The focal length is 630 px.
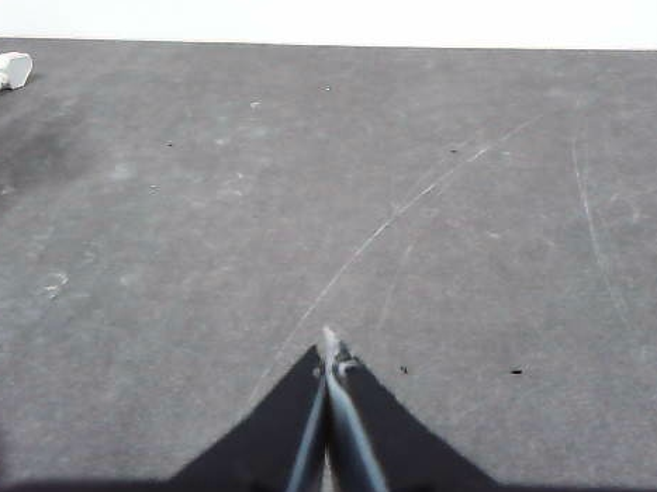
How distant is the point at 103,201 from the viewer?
0.432 metres

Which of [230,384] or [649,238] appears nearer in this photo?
[230,384]

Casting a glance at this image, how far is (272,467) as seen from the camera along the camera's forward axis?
0.270 ft

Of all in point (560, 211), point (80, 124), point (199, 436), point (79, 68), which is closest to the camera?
point (199, 436)

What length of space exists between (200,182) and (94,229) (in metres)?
0.087

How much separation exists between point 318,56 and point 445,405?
514 millimetres

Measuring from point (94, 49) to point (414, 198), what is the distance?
0.466 metres

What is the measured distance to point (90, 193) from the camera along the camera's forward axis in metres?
0.441

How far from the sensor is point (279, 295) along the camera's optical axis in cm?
34.9

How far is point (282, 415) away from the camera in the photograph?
96 millimetres

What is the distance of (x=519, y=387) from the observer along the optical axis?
0.971 ft

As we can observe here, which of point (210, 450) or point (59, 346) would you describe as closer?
point (210, 450)

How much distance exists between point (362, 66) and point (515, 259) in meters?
0.369

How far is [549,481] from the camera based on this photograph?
0.836 ft

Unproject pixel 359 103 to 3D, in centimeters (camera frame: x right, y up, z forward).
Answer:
(2.9, 13.4, 59.2)

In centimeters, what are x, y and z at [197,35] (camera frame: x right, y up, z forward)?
(-15.7, 25.3, 76.2)

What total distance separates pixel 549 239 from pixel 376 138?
0.183 meters

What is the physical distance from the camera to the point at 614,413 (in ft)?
0.930

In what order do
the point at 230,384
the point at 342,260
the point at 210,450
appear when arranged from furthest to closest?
the point at 342,260 → the point at 230,384 → the point at 210,450

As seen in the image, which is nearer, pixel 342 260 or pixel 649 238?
pixel 342 260

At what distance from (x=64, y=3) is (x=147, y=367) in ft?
1.994

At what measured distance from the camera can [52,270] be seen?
36.5cm

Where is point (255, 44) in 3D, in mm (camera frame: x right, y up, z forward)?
(-87, 240, 750)
